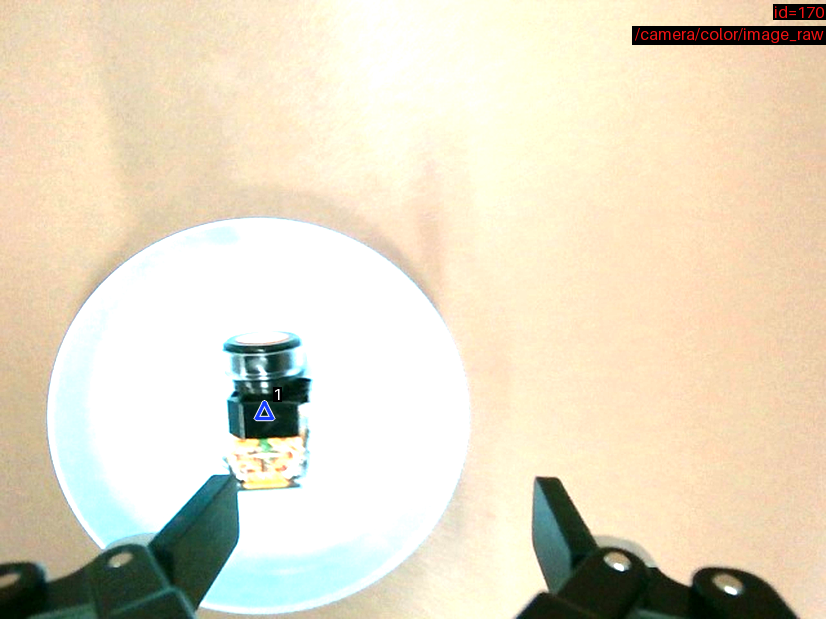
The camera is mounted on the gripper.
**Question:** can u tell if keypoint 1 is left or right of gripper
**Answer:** Left.

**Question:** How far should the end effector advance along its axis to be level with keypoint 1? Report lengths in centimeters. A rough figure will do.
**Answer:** Roughly 6 centimeters.

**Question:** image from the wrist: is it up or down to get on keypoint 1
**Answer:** Up.

